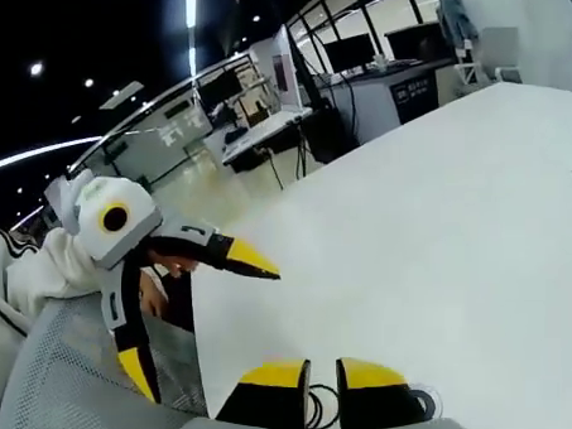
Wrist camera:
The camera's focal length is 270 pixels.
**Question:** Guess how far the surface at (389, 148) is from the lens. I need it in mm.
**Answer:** 537 mm

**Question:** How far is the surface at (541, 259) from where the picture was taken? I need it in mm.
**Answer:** 169 mm

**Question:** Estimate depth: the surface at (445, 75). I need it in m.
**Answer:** 1.722 m

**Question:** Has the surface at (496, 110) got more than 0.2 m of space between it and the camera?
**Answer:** yes

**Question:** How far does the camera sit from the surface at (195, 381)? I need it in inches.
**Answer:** 11.1 in

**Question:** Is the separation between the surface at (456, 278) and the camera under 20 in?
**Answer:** yes

